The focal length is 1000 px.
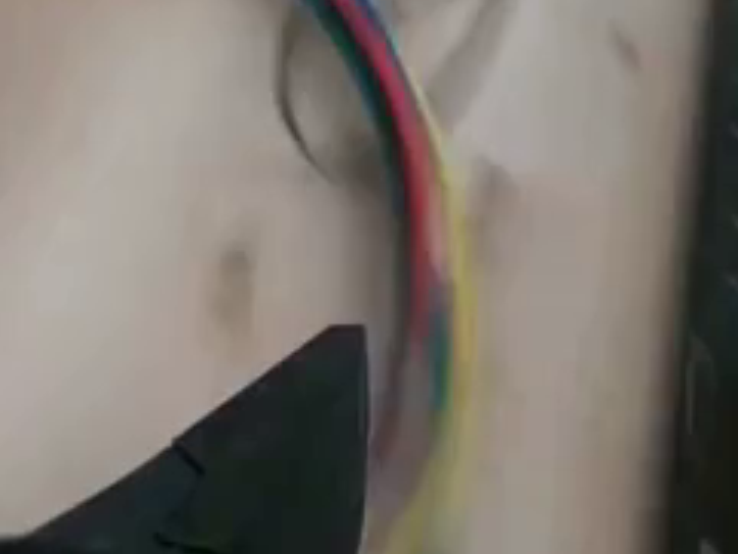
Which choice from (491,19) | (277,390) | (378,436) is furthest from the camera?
(491,19)

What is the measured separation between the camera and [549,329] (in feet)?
0.856

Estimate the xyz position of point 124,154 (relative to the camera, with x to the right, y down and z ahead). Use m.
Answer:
(-0.054, -0.027, 0.222)

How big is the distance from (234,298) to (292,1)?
78 mm

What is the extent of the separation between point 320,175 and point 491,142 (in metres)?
0.052

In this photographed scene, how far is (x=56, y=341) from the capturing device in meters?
0.208

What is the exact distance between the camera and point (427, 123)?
0.247m

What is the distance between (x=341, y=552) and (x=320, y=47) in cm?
17.8

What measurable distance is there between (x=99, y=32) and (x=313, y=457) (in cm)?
17.3

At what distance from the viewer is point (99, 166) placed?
0.719 feet

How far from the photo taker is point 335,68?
24.9cm

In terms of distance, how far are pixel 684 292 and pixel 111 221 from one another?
0.527 ft

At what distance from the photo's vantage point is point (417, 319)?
245 mm

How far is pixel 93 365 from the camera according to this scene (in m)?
0.210

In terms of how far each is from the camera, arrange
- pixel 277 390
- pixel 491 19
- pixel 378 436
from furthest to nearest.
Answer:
pixel 491 19 > pixel 378 436 > pixel 277 390

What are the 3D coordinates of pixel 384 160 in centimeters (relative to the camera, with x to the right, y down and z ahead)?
(0.4, -3.0, 25.0)

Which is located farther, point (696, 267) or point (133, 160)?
point (696, 267)

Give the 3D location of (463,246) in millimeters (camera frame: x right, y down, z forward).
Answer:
(25, -8, 255)

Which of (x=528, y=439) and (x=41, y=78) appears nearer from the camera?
(x=41, y=78)

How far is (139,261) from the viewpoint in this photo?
21.9cm

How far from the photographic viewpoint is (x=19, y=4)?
0.219 metres

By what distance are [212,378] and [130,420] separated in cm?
2.0

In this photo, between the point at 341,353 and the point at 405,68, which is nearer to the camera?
the point at 341,353
